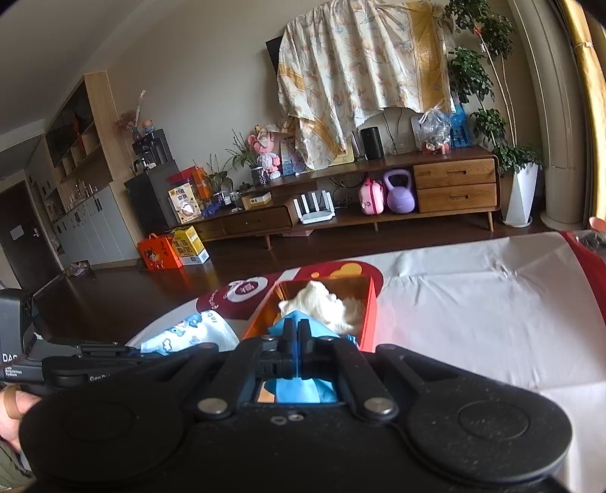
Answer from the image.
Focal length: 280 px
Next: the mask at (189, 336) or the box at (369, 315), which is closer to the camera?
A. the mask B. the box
A
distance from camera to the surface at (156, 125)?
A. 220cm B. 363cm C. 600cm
A
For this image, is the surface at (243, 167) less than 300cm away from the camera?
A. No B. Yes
B
